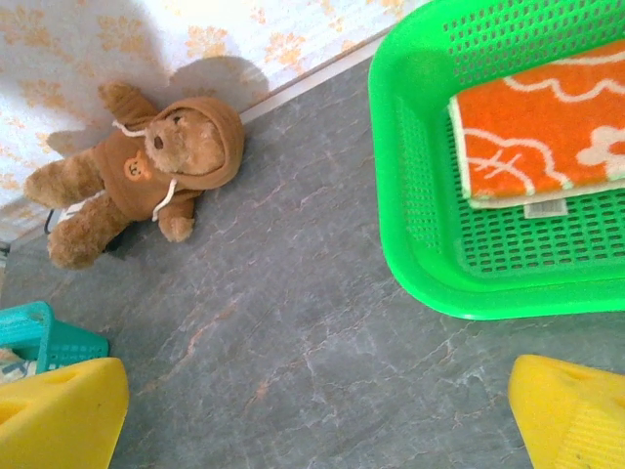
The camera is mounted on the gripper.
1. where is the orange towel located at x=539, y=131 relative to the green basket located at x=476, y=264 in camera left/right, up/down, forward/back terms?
49 mm to the right, 113 mm up, 12 mm back
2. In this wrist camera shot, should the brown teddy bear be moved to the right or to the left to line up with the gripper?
Right
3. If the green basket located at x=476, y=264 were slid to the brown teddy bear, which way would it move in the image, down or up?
Up
